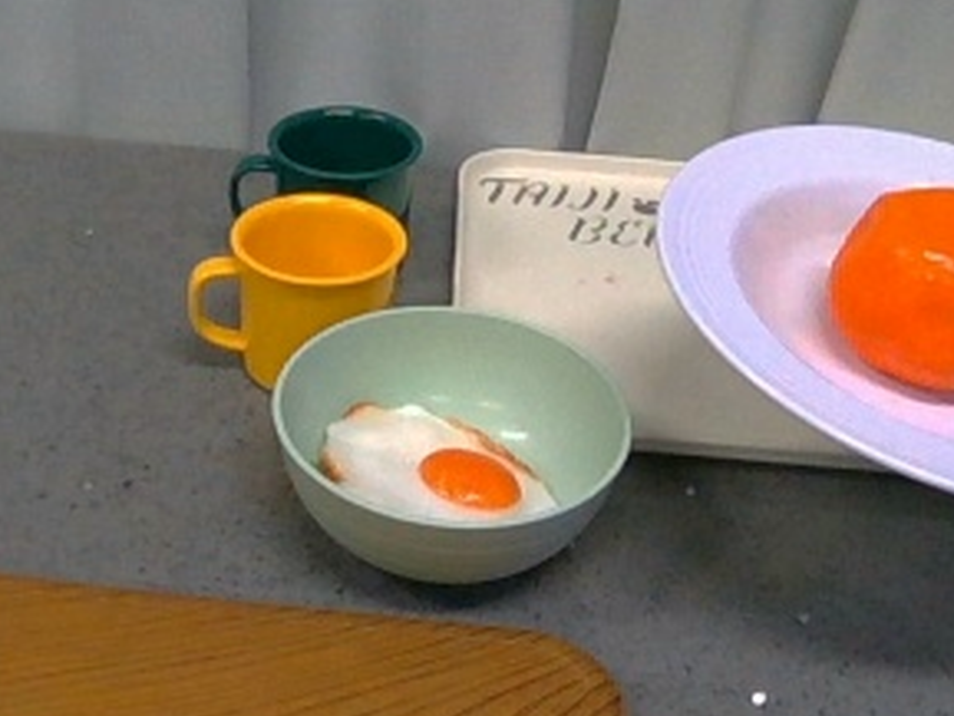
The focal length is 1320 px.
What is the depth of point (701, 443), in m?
0.564
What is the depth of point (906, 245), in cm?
45.6
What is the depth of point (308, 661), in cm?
44.3
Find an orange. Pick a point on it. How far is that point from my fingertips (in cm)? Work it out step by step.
Where the fingertips would meet: at (514, 595), depth ≈ 10.2 cm
Orange: at (945, 268), depth ≈ 44.8 cm
Ahead = object depth - fingertip depth = 44.8 - 10.2 = 34.6 cm
Right of the fingertips ≈ 18.2 cm
Down from the fingertips ≈ -4.8 cm
Distance = √(ahead² + right² + down²) = √(34.6² + 18.2² + (-4.8)²) = 39.4 cm
